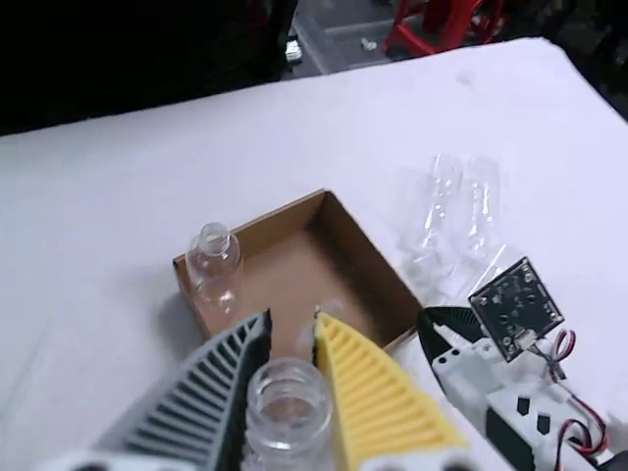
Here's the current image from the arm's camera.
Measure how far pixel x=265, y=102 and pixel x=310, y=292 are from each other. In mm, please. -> It's about 263 millimeters.
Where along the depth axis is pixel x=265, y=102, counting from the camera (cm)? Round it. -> 55 centimeters from the camera.
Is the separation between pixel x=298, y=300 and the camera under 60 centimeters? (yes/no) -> Yes
